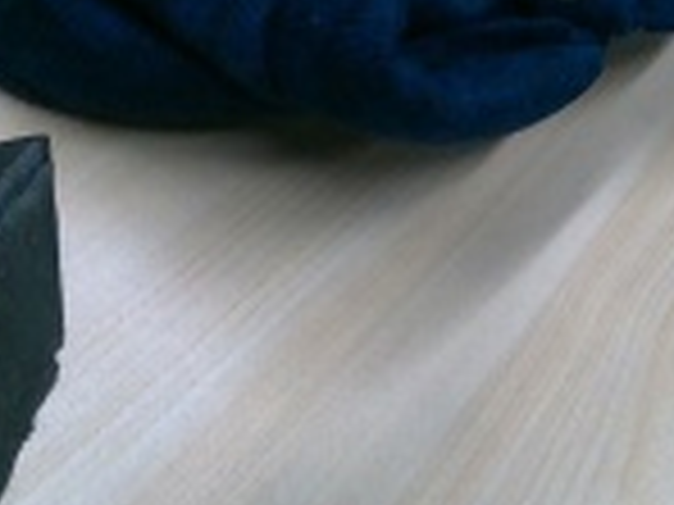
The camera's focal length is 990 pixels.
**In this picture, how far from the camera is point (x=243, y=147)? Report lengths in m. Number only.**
0.19

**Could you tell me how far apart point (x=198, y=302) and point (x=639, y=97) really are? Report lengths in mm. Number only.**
124

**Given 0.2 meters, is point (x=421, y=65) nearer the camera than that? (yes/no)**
Yes

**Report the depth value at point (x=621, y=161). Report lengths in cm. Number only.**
22

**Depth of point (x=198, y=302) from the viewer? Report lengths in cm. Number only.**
17

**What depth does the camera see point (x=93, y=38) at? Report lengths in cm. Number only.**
17

